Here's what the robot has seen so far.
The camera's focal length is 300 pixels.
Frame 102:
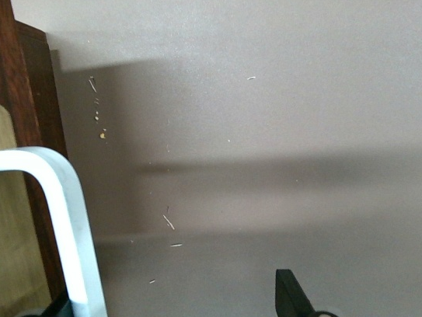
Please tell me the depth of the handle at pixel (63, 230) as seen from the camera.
Around 11.1 centimeters

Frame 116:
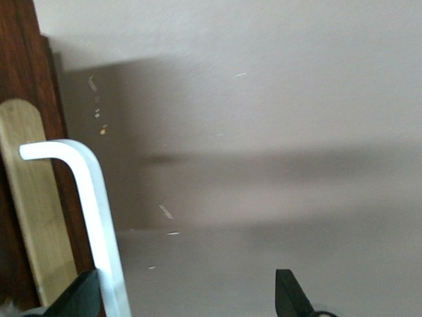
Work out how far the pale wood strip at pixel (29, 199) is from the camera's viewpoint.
Around 15.2 centimeters

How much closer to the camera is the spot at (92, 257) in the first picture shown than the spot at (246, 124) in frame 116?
15.7 centimeters

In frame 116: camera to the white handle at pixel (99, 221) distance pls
Around 14.4 centimeters

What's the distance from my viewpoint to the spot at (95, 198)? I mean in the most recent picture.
Around 14.2 centimeters

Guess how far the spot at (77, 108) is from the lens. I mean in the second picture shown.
Around 29.5 centimeters

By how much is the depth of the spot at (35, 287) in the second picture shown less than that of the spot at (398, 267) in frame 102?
11.8 centimeters

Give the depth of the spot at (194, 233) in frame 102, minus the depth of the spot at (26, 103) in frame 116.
12.4 centimeters

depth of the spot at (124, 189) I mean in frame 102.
Around 28.4 centimeters

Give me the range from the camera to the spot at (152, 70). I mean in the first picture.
Around 26.1 centimeters

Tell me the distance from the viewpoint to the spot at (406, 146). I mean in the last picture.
Around 26.5 centimeters

